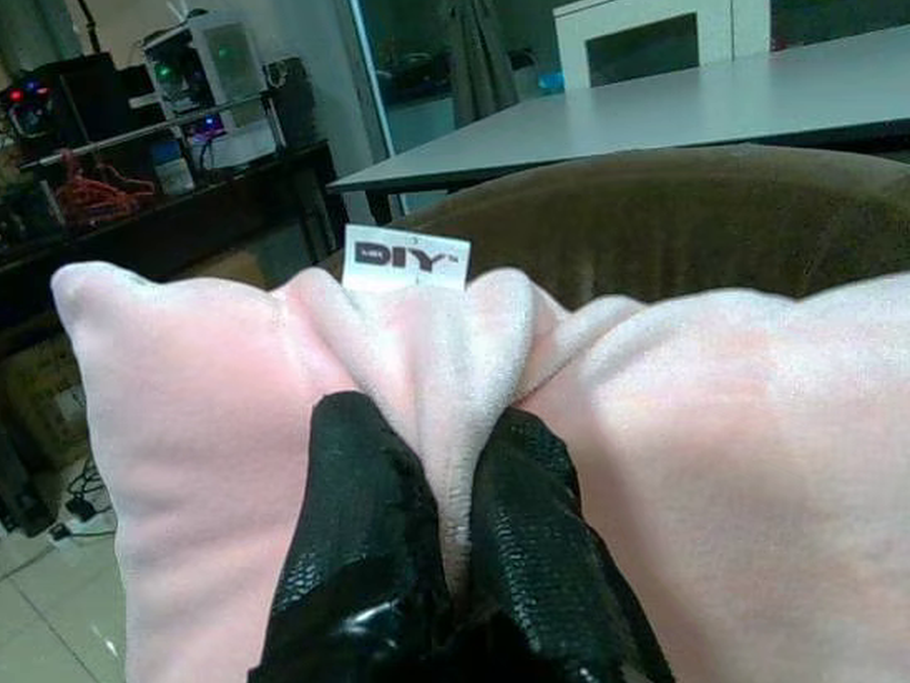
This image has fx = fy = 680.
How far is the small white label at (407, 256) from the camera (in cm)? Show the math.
Real span ≈ 2.6 cm
Opposite edges: (344, 256), (469, 256)
Apparent span = 469 − 344 = 125 px
Distance = focal length × real span / apparent span = 680 × 2.6 / 125 = 14.1 cm
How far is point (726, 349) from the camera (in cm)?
11.1
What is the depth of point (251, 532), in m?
0.12
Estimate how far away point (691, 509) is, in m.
0.10
